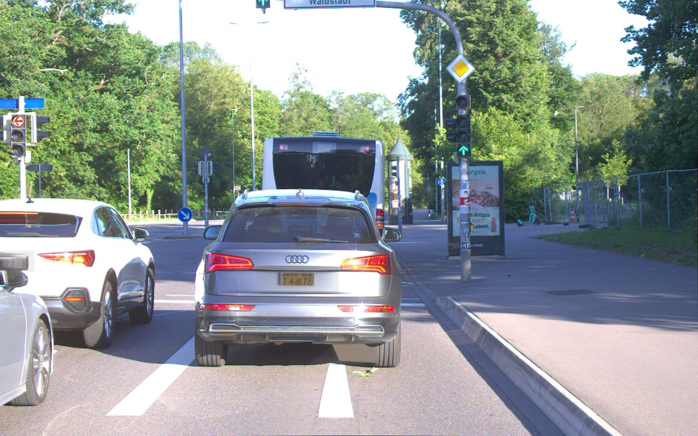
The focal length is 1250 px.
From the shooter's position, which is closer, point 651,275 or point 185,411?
point 185,411

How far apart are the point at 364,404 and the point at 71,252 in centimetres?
404

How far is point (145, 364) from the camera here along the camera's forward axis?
462 inches

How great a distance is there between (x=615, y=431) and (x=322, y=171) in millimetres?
16920

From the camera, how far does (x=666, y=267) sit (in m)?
23.5

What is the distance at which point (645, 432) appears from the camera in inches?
289

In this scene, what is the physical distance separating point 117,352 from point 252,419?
422cm

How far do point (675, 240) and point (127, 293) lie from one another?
21787mm

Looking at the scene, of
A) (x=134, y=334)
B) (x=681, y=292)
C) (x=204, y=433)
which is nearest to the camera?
(x=204, y=433)

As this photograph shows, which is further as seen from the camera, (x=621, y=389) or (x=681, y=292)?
(x=681, y=292)

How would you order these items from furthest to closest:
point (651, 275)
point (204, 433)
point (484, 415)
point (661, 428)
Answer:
1. point (651, 275)
2. point (484, 415)
3. point (204, 433)
4. point (661, 428)

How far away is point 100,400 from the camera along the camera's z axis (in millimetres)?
9495

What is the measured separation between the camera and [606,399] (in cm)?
861

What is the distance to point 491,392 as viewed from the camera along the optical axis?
10.2 m

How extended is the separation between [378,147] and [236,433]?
16.9 metres

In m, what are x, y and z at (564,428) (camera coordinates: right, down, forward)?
(1.49, 1.46, 8.51)

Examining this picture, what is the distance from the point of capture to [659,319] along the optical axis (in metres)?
14.0

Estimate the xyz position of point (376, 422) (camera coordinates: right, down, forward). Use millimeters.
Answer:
(206, 1453, 8714)

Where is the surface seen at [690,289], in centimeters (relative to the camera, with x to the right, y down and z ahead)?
(502, 109, 1818)

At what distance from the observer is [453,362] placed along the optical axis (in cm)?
1215

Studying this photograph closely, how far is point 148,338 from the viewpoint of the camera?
13.9 metres

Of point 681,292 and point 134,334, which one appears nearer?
point 134,334

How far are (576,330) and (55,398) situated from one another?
19.4 ft
